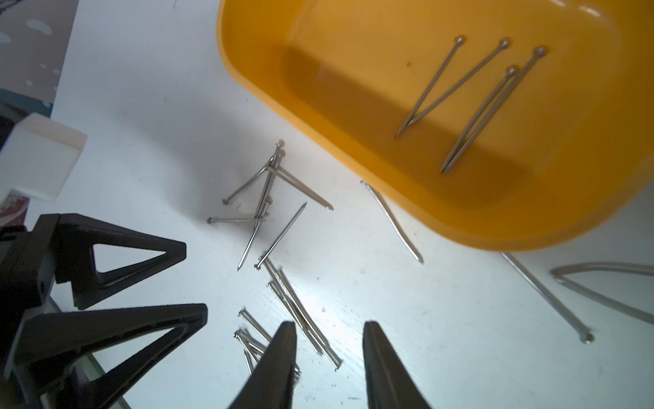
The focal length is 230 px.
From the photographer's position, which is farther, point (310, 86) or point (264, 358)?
point (310, 86)

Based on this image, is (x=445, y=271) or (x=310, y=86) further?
(x=310, y=86)

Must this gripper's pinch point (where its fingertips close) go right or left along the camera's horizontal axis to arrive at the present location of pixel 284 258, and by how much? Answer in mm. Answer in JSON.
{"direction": "left", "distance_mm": 40}

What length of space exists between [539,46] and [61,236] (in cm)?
32.3

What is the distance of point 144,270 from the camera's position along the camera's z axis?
0.598 feet

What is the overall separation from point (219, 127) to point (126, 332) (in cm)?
19.3

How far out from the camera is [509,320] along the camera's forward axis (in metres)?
0.151

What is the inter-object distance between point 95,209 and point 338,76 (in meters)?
0.380

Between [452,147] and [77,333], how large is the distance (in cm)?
21.9

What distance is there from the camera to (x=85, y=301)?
0.534 feet

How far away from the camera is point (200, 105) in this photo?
256 mm

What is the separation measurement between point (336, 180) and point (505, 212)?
0.120 meters

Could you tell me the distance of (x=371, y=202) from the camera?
18.5cm

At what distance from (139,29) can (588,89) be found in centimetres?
46.1

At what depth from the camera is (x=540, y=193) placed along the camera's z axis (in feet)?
0.464

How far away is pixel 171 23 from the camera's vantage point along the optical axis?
10.98 inches

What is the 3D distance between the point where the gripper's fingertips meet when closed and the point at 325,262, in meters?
0.102

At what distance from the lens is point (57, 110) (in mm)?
373

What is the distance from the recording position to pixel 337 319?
7.57 inches

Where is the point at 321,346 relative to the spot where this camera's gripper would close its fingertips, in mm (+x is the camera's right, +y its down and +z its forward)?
(-6, 64, 101)

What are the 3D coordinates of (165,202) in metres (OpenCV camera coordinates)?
(-0.193, 0.001, 0.272)

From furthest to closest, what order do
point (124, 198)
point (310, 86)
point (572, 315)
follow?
point (124, 198) > point (310, 86) > point (572, 315)

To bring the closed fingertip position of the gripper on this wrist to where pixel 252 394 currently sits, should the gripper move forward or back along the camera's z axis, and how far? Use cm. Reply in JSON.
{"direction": "back", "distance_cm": 3.5}

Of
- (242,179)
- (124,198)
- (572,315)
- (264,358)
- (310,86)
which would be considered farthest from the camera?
(124,198)

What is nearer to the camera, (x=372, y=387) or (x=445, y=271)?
(x=372, y=387)

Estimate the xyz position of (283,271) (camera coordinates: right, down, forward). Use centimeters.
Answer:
(-4.0, 6.0, 21.2)

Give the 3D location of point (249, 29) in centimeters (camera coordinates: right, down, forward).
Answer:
(-5.9, -12.1, 17.3)
